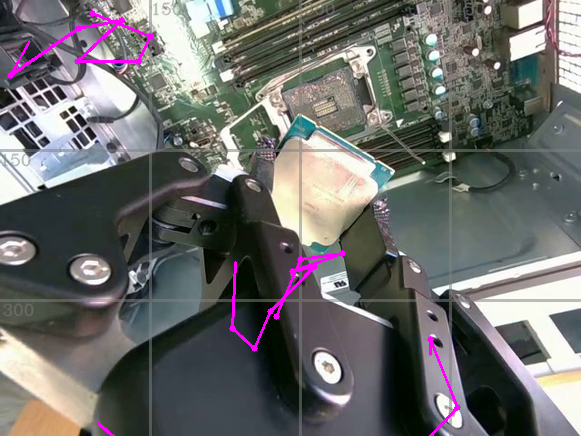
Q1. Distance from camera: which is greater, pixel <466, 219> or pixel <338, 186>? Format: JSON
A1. {"estimate": "pixel <466, 219>"}

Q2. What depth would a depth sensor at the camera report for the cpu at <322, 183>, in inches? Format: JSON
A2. {"estimate_in": 5.5}

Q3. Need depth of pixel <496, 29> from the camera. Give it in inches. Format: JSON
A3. {"estimate_in": 10.5}

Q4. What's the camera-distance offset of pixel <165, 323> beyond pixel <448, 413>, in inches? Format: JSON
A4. {"estimate_in": 9.4}

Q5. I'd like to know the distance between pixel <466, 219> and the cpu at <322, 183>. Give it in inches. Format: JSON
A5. {"estimate_in": 7.2}

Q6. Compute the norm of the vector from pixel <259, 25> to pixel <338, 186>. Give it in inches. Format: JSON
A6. {"estimate_in": 7.5}

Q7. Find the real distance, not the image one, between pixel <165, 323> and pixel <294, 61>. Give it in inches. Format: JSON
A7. {"estimate_in": 9.5}

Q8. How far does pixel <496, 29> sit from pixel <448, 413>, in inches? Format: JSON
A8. {"estimate_in": 11.7}

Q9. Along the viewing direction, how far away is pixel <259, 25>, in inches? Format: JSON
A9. {"estimate_in": 10.6}

